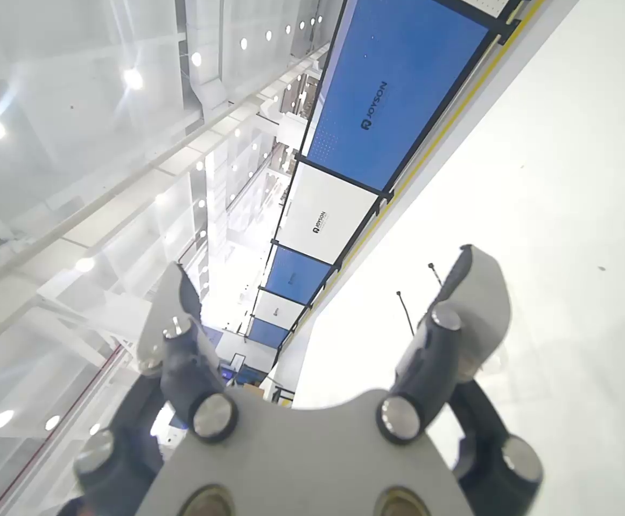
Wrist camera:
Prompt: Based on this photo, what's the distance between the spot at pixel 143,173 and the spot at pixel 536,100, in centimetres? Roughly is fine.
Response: About 813 cm

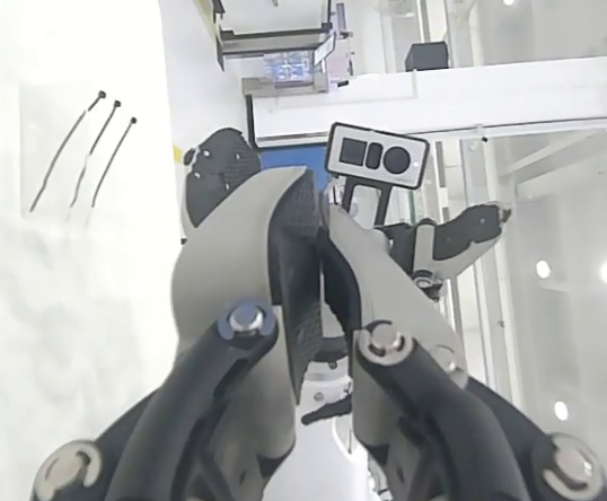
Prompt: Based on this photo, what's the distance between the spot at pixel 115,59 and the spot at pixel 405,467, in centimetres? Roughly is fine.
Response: About 53 cm

